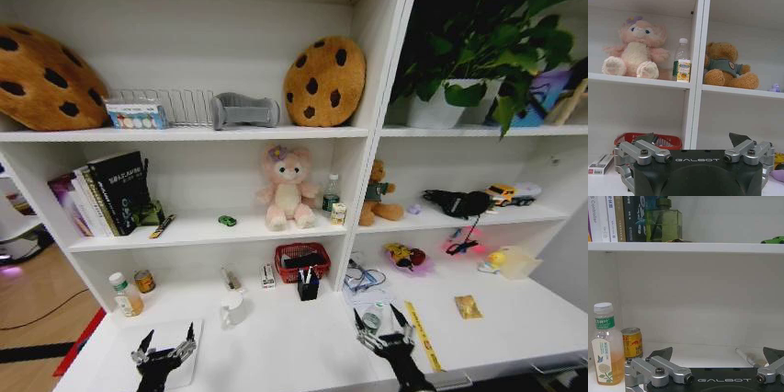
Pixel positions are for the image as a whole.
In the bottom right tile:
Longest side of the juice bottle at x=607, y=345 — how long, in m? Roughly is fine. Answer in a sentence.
Along its longest axis, the juice bottle at x=607, y=345 measures 0.21 m.
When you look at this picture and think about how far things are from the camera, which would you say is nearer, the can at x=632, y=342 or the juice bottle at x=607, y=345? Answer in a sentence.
Between the juice bottle at x=607, y=345 and the can at x=632, y=342, the nearer to the camera turns out to be the juice bottle.
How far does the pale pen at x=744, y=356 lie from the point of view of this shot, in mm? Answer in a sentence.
The pale pen at x=744, y=356 is at a depth of 620 mm.
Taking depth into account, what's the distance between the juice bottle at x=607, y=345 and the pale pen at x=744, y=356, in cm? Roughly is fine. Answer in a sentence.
The estimated distance from the pale pen at x=744, y=356 to the juice bottle at x=607, y=345 is 39 cm.
